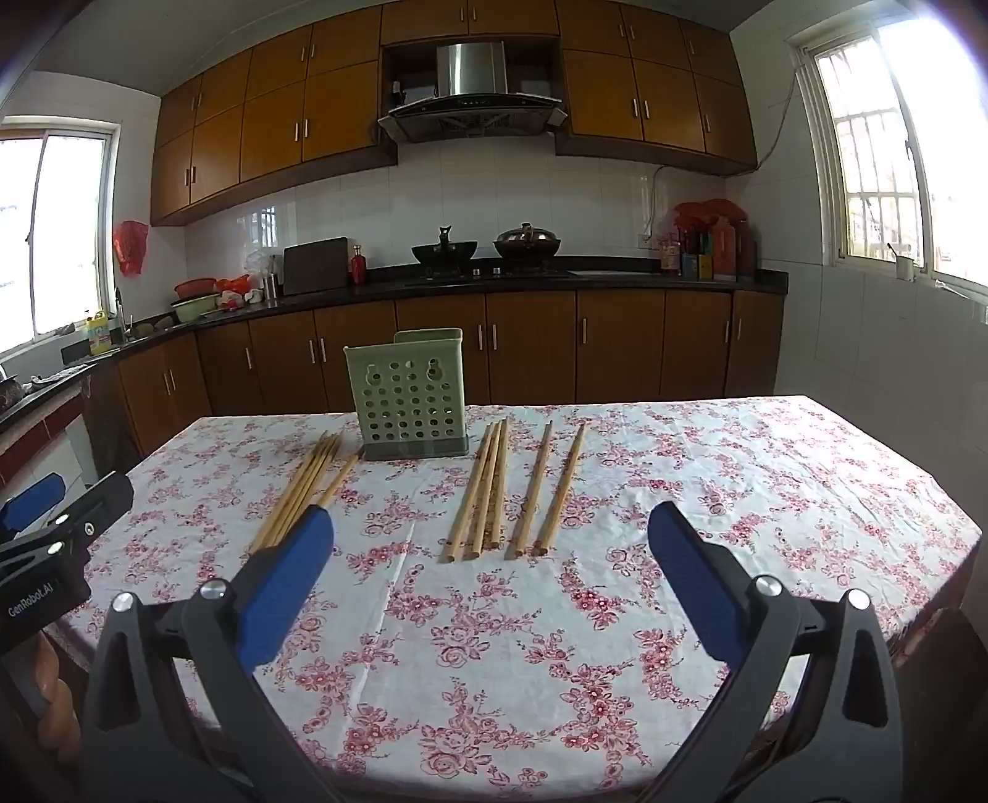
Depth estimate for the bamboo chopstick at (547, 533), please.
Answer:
Close to 11.8 inches.
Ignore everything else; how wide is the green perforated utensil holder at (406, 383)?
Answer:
My estimate is 4.9 inches.
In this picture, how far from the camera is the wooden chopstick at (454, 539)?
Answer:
The camera is 11.9 inches from the wooden chopstick at (454, 539).
